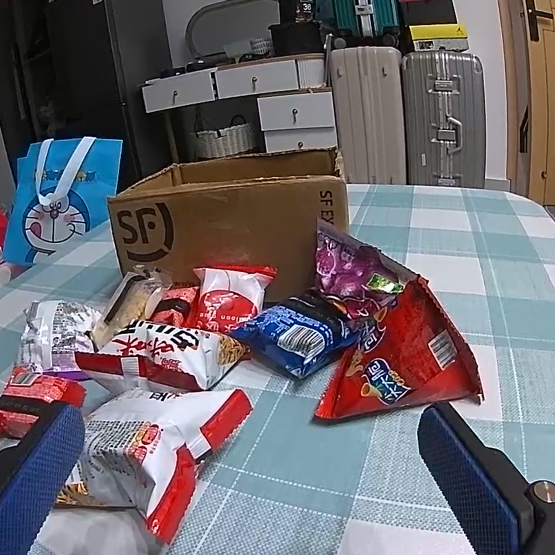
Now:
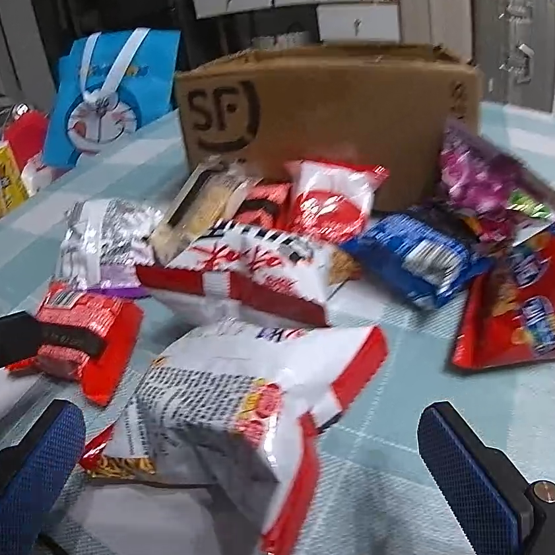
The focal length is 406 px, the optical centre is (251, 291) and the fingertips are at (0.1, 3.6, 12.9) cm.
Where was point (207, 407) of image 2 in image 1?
[115, 440]
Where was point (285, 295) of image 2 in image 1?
[175, 371]
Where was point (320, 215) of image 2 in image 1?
[218, 310]
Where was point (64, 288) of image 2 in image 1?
[24, 371]
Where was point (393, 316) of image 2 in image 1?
[275, 385]
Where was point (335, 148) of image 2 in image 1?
[233, 253]
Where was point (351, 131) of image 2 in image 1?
[245, 238]
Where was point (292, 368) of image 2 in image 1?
[169, 415]
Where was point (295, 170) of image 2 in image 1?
[201, 274]
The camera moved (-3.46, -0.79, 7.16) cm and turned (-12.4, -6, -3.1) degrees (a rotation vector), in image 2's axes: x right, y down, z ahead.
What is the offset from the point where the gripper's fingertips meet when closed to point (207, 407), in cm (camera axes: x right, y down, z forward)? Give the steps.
Same point in image 1: (115, 440)
Lens distortion: too large to triangulate
Estimated depth ~ 12.3 cm
Right of the camera = (x - centre x) * depth / focal length = (207 - 251) * 12.3 / 406 = -1.3 cm
Down from the camera = (y - centre y) * depth / focal length = (407 - 291) * 12.3 / 406 = 3.5 cm
Offset = (right, down, depth) - fingertips = (-1.3, 3.5, 12.3) - (0.1, 3.6, 12.9) = (-1.4, -0.1, -0.6) cm
Would closing now pinch that exact spot? yes
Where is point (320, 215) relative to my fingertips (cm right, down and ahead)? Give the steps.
Same point in image 1: (218, 310)
Lens distortion: small
Without the rotation = (218, 310) rotated by (12.4, 6, 3.1) degrees = (262, 221)
Shift in x = 262 - 320 = -58 px
Pixels from centre = 262 - 251 = 11 px
Depth = (focal length * move right - pixels from centre * move ahead) / shift = (406 * (-3.46) - 11 * 7.16) / (-58) = (-1404.76 - 78.76) / (-58) = -1483.52 / (-58) = 25.6 cm
Right of the camera = (x - centre x) * depth / focal length = (320 - 251) * 25.6 / 406 = 4.4 cm
Down from the camera = (y - centre y) * depth / focal length = (215 - 291) * 25.6 / 406 = -4.8 cm
Offset = (right, down, depth) - fingertips = (4.4, -4.8, 25.6) - (0.1, 3.6, 12.9) = (4.3, -8.4, 12.7) cm
Would closing now pinch that exact spot? no
